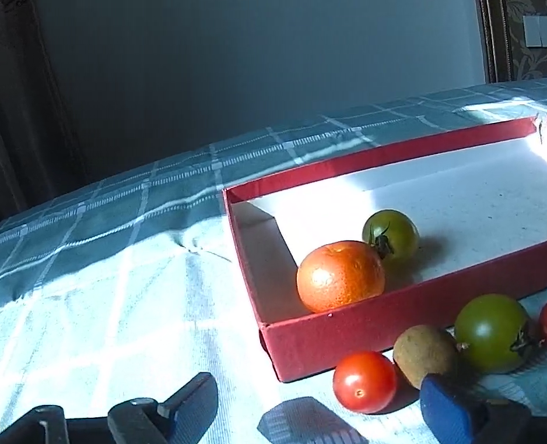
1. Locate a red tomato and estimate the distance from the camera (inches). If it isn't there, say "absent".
(365, 382), 6 inches
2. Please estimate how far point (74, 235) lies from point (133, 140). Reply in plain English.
The estimated distance from point (133, 140) to point (74, 235) is 35 inches.
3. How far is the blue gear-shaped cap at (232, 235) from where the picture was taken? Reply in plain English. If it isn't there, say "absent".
absent
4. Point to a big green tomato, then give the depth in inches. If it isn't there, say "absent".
(493, 333), 6 inches
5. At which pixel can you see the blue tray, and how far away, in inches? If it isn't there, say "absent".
absent
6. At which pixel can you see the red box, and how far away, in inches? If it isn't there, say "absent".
(388, 313), 7 inches
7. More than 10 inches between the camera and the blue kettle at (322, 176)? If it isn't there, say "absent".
absent
